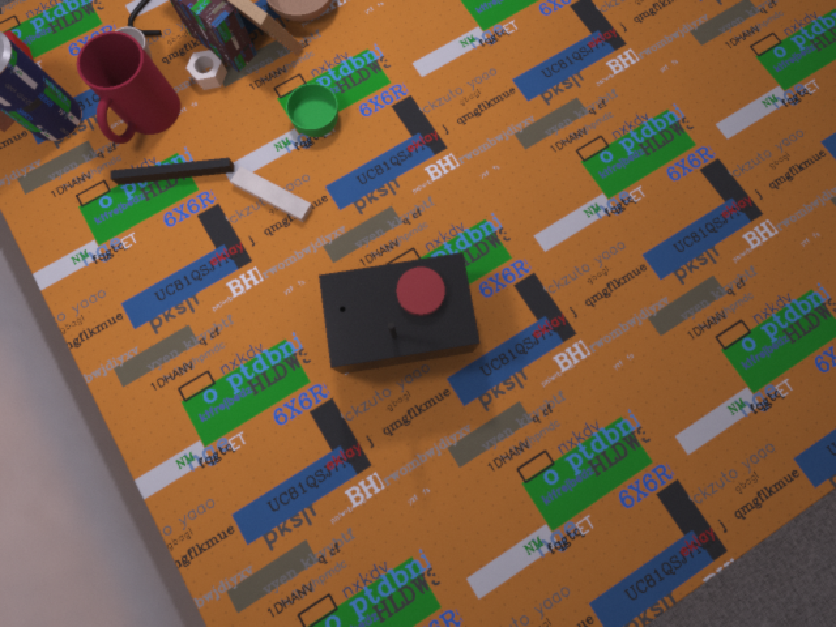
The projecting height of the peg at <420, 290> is 1.0 cm.
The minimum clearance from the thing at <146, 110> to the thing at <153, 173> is 2.8 cm.
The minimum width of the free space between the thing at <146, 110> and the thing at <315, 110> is 14.2 cm.
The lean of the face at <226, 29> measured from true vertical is 0°.
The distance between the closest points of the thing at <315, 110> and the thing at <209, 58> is 10.0 cm.
